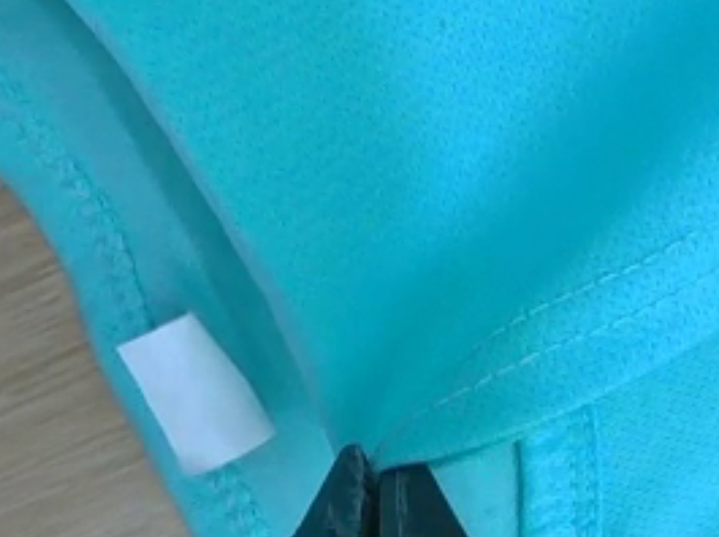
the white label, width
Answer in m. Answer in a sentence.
Measured across, the white label comes to 0.015 m.
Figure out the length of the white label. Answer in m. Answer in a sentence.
The true length of the white label, not its pixel size, is 0.025 m.
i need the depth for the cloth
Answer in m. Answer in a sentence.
The camera is separated from the cloth by 0.155 m.
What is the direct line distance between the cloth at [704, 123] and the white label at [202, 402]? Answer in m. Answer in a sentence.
The cloth at [704, 123] and the white label at [202, 402] are 0.088 m apart.
